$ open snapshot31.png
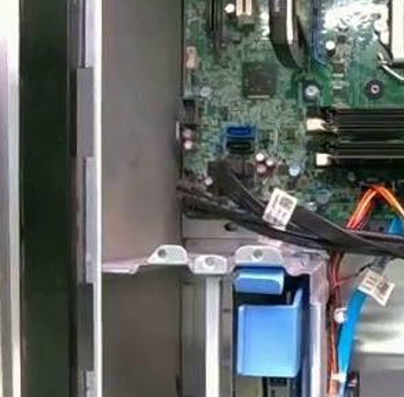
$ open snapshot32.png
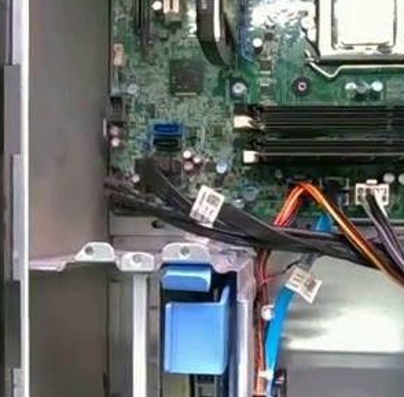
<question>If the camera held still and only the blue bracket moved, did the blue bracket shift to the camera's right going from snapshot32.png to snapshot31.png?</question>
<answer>yes</answer>
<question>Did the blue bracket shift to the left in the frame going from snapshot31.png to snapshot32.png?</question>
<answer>yes</answer>
